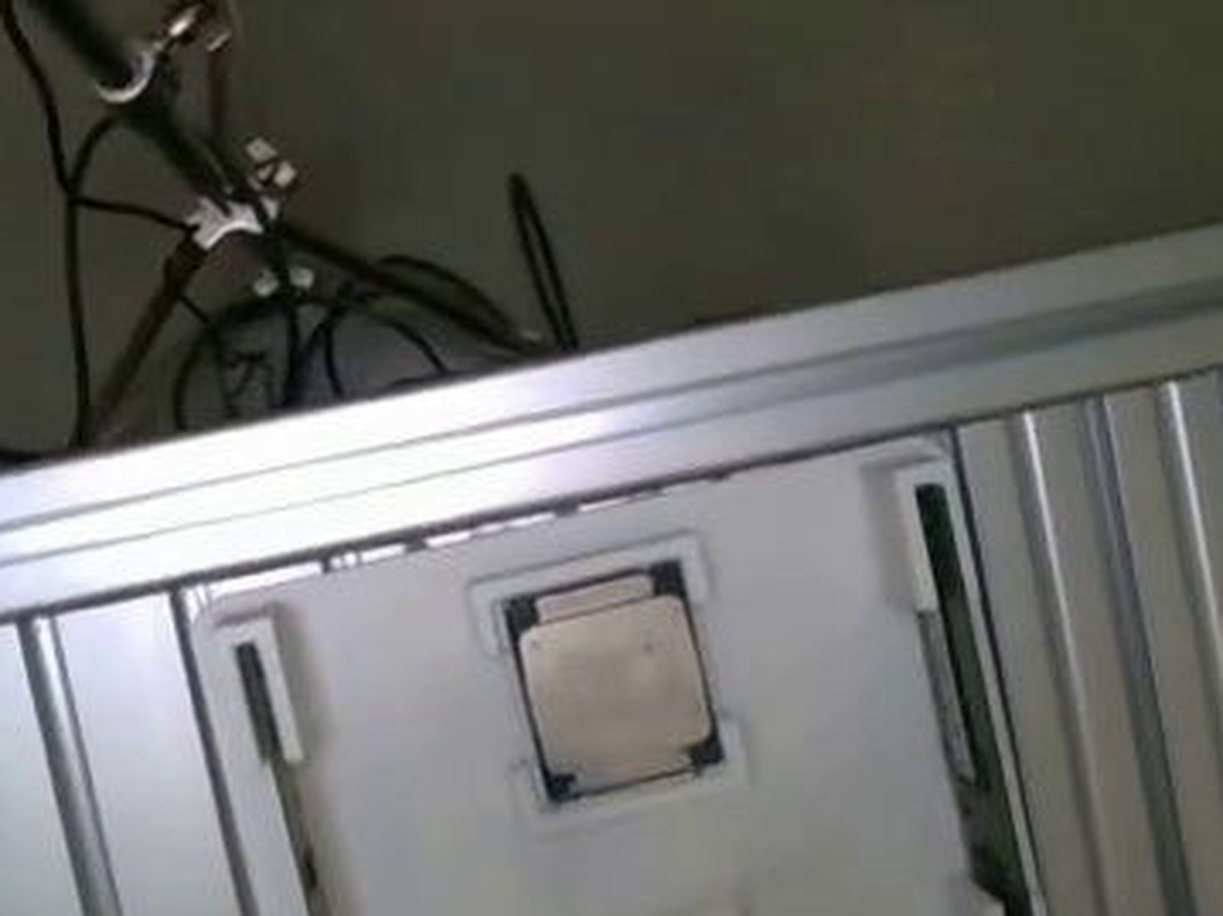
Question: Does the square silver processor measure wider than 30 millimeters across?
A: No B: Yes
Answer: B

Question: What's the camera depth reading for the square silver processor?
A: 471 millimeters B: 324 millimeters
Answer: B

